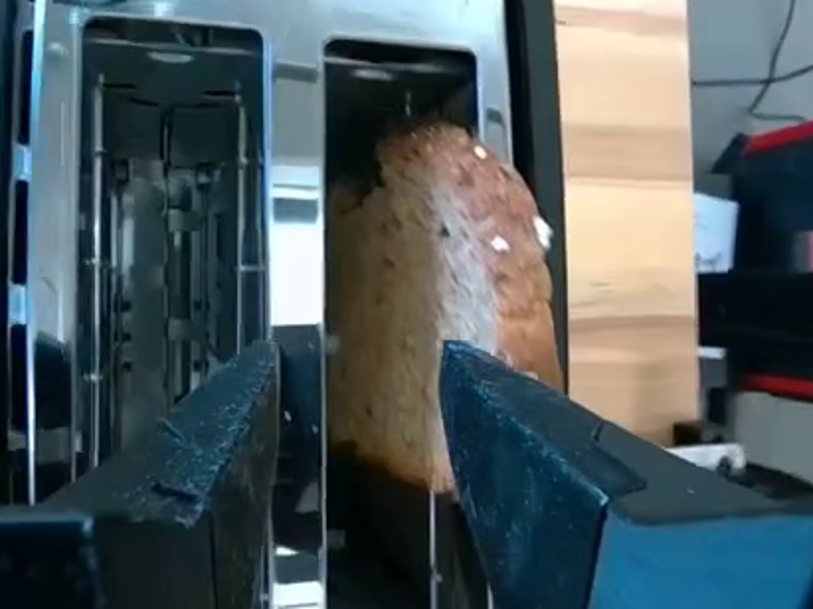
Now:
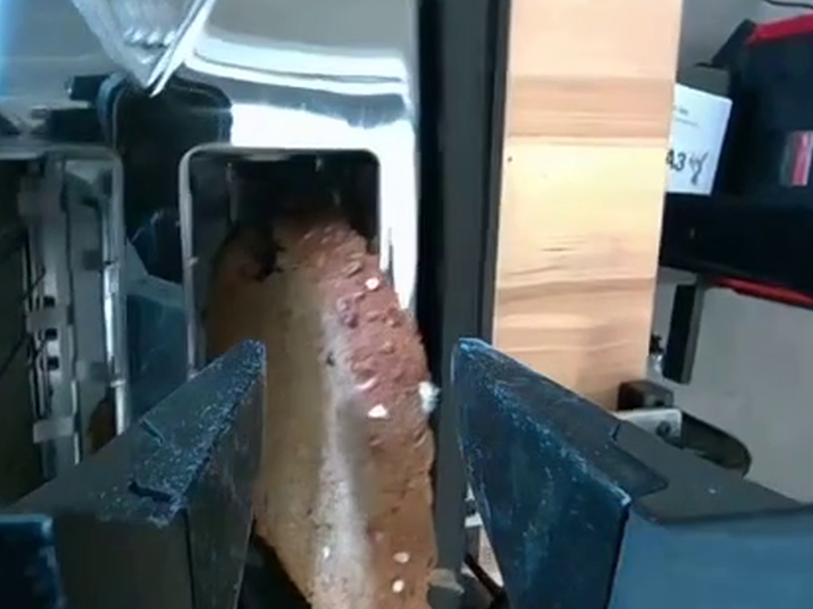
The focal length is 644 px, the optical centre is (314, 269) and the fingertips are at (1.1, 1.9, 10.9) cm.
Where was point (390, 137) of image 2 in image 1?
[485, 40]
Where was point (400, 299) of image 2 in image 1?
[506, 167]
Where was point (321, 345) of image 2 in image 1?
[432, 223]
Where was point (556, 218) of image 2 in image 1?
[601, 252]
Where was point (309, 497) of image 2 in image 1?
[422, 377]
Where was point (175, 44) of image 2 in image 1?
out of view
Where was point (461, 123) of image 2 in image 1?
[538, 50]
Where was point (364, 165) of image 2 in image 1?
[458, 86]
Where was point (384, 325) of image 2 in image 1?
[496, 178]
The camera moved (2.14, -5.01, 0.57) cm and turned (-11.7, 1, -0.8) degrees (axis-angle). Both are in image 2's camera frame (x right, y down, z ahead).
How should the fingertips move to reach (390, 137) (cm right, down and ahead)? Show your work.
Match in image 1: (485, 40)
Lens distortion: small
Without the rotation = (485, 40) rotated by (11.7, -1, 0.8) degrees = (494, -118)
Shift in y = -118 - 137 = -255 px
Pixels from centre = -118 - 269 = -387 px
Depth = (focal length * move down - pixels from centre * move ahead) / shift = (644 * (-5.01) - (-387) * 0.57) / (-255) = (-3226.44 - (-220.59)) / (-255) = -3005.85 / (-255) = 11.8 cm
Right of the camera = (x - centre x) * depth / focal length = (390 - 314) * 11.8 / 644 = 1.4 cm
Down from the camera = (y - centre y) * depth / focal length = (137 - 269) * 11.8 / 644 = -2.4 cm
From the fingertips = (right, down, depth) - fingertips = (1.4, -2.4, 11.8) - (1.1, 1.9, 10.9) = (0.3, -4.3, 0.9) cm
Would the fingertips close on that exact spot? no
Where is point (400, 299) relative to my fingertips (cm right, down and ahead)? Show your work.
Match in image 1: (506, 167)
Lens distortion: small
Without the rotation = (506, 167) rotated by (11.7, -1, 0.8) degrees = (506, 29)
Shift in y = 29 - 299 = -270 px
Pixels from centre = 29 - 269 = -240 px
Depth = (focal length * move down - pixels from centre * move ahead) / shift = (644 * (-5.01) - (-240) * 0.57) / (-270) = (-3226.44 - (-136.8)) / (-270) = -3089.64 / (-270) = 11.4 cm
Right of the camera = (x - centre x) * depth / focal length = (400 - 314) * 11.4 / 644 = 1.5 cm
Down from the camera = (y - centre y) * depth / focal length = (299 - 269) * 11.4 / 644 = 0.5 cm
From the fingertips = (right, down, depth) - fingertips = (1.5, 0.5, 11.4) - (1.1, 1.9, 10.9) = (0.4, -1.4, 0.5) cm
Would the fingertips close on that exact spot? maybe
